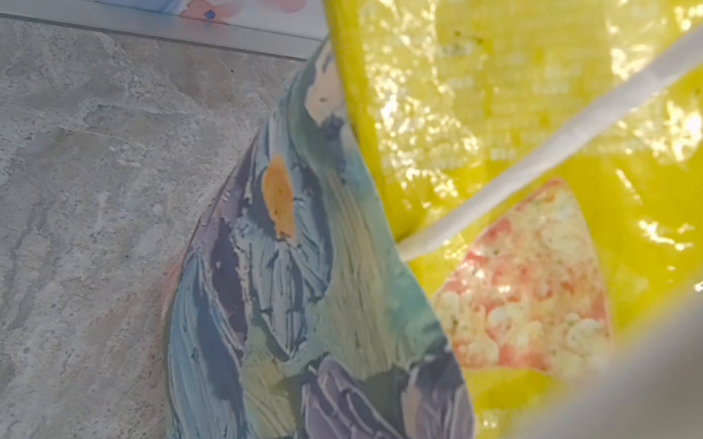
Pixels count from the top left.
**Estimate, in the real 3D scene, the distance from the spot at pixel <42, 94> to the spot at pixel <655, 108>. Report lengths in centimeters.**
36.8 cm or so.

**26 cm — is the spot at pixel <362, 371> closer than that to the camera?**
Yes.

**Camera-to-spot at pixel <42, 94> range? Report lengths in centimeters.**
Close to 37.0 cm.

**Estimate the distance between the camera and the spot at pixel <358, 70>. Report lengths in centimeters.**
Maybe 9.4 cm.

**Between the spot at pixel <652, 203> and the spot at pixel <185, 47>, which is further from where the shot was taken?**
The spot at pixel <185, 47> is farther.

